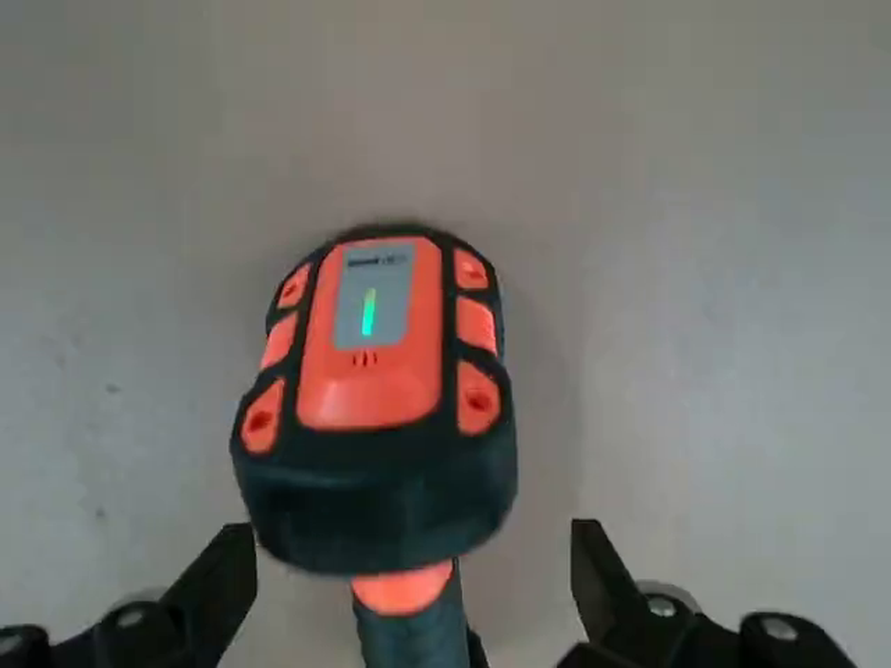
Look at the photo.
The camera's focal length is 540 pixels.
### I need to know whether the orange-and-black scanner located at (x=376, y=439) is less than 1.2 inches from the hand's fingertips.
nope

